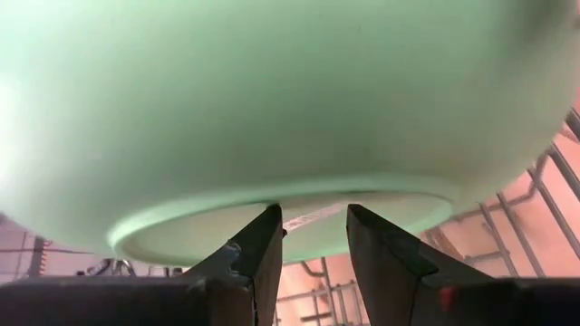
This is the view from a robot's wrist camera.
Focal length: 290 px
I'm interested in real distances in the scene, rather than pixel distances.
The vector from pixel column 70, row 38 to pixel column 537, row 180 has a length of 29.0 cm.
Going straight from pixel column 292, row 197 to pixel column 258, row 155 covers 2.3 cm.
Pixel column 537, row 180 has a depth from the camera of 22.4 cm.
Ranking pixel column 129, row 253 and pixel column 70, row 38 by depth, the farther comes out as pixel column 129, row 253.
The estimated depth of pixel column 298, row 102 from the camera is 7.7 cm.
Looking through the camera, pixel column 264, row 70 is about 6.9 cm away.
The distance between the camera and pixel column 258, row 155 comes out to 8.7 cm.
